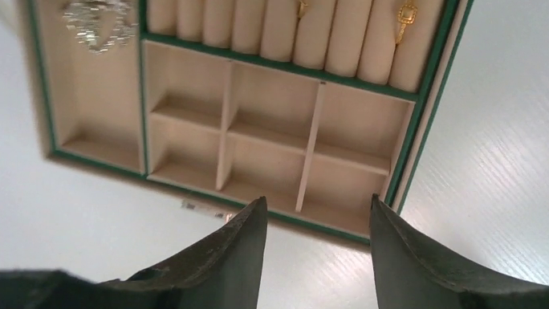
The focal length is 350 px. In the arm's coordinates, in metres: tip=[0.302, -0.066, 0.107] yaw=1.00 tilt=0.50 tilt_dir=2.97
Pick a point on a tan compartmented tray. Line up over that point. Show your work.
Tan compartmented tray: at (222, 124)
Where the gripper would land: (339, 152)
Offset right in the picture ~ -0.068 m
Offset up in the picture ~ 0.015 m
Picture right, in the arm's axes = (cos(yaw), sin(yaw)) = (cos(1.00), sin(1.00)) = (0.540, 0.841)
Picture up, in the arm's axes = (-sin(yaw), cos(yaw)) = (-0.841, 0.540)
Move = offset right * picture right + offset up * picture up = -0.068 * (0.540, 0.841) + 0.015 * (-0.841, 0.540) = (-0.049, -0.049) m
Target = tip + move = (0.302, -0.066) + (-0.049, -0.049) = (0.253, -0.115) m
Length of the move = sqrt((-0.049)**2 + (-0.049)**2) = 0.069 m
Lined up before moving (within 0.02 m)? 0.069 >= 0.02, so no
